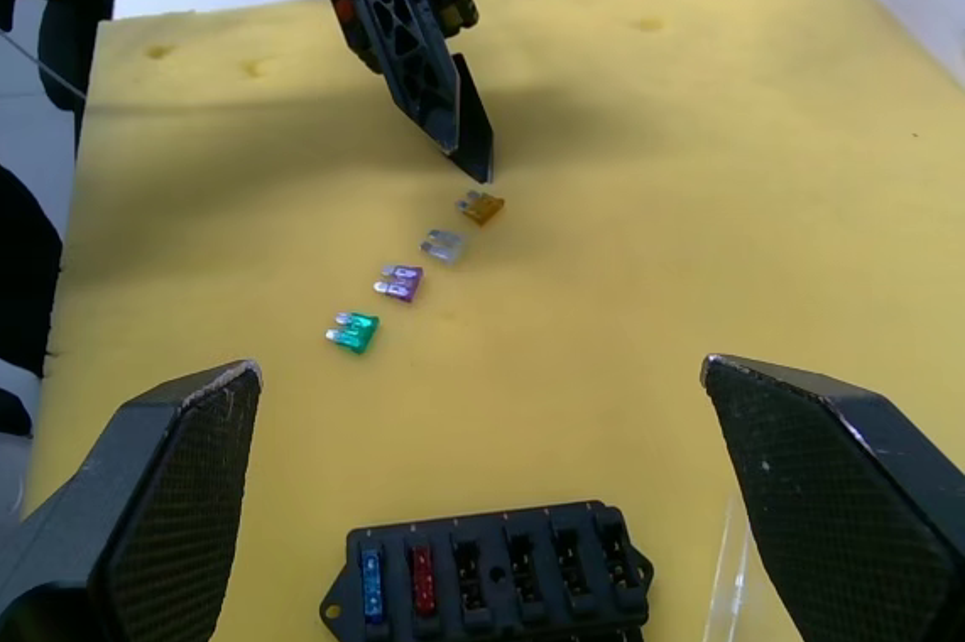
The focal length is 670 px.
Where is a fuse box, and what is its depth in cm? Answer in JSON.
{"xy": [492, 598], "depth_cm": 19.5}
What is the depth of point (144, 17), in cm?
42.7
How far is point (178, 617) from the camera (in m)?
0.070
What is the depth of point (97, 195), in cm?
33.6
